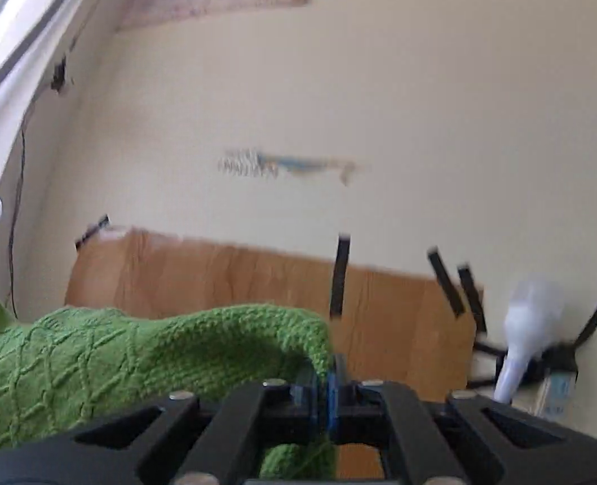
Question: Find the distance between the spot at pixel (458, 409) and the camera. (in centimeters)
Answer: around 7.8cm

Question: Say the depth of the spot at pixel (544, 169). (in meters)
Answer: around 0.513m

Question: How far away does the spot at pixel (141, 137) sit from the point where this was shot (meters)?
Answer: around 0.805m

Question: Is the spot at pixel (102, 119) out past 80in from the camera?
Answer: nope

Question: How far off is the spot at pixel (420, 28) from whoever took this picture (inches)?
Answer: around 26.0in

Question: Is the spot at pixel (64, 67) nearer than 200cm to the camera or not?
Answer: yep

